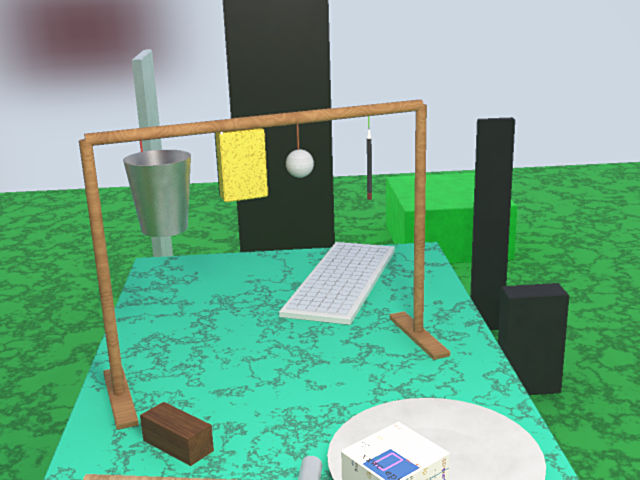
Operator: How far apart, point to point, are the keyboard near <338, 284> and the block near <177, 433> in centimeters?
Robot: 55.6
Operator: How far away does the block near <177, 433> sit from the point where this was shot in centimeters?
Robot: 100.0
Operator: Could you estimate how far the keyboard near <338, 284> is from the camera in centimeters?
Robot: 148.7
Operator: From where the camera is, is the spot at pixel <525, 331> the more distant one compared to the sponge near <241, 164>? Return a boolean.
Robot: True
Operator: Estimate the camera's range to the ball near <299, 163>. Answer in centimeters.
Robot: 111.9
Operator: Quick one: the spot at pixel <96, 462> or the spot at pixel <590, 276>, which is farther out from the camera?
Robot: spot at pixel <590, 276>
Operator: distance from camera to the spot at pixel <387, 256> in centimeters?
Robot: 162.3
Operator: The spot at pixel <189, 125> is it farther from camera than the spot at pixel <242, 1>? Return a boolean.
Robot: False
